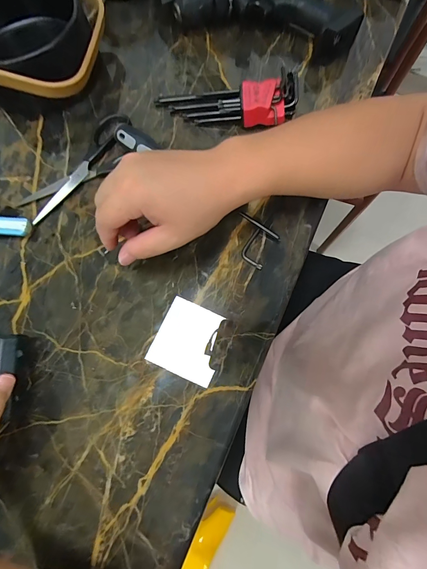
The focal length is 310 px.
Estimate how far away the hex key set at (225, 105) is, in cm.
35.9
